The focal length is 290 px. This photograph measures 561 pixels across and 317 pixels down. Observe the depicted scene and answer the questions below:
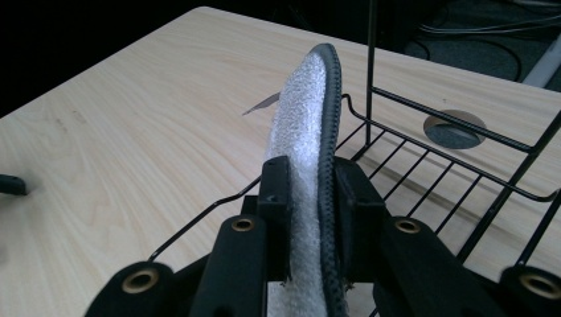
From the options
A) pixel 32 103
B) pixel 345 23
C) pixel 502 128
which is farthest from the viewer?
pixel 345 23

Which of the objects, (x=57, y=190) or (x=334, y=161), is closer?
(x=334, y=161)

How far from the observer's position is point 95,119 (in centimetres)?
39.0

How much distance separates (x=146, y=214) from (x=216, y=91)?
177 mm

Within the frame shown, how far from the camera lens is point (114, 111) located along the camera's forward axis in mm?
392

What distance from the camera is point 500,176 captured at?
0.701 feet

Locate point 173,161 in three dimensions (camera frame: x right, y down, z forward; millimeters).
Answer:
(-111, 4, 301)

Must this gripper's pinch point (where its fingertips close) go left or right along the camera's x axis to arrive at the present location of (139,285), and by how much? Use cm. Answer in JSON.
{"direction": "left", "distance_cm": 3.6}

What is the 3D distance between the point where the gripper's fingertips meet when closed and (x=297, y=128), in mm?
19

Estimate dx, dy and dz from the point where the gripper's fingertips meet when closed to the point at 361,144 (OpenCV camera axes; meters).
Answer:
(0.065, -0.019, 0.147)

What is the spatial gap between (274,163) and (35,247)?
298mm

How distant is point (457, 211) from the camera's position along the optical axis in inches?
8.01

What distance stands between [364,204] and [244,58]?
374mm

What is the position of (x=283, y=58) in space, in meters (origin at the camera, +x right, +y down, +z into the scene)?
(0.005, -0.133, 0.383)

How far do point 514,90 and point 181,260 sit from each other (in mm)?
329

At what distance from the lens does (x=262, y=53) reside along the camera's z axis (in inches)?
15.89

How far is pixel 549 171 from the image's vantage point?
209 millimetres

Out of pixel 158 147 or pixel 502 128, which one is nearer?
pixel 502 128

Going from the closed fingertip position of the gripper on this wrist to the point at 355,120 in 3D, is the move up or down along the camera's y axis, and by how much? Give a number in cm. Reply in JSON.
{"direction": "up", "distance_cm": 4.3}

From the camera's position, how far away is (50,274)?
0.25 meters

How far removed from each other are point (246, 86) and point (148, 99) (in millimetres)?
141

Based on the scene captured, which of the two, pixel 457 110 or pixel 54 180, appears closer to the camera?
pixel 457 110

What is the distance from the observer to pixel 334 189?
0.09m

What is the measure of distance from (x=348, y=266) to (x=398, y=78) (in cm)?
28.0

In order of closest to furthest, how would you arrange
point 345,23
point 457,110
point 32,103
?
point 457,110, point 32,103, point 345,23

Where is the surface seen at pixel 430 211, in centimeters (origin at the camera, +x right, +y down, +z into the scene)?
(10.9, 3.9, 20.7)

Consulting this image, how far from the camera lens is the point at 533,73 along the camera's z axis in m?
1.09
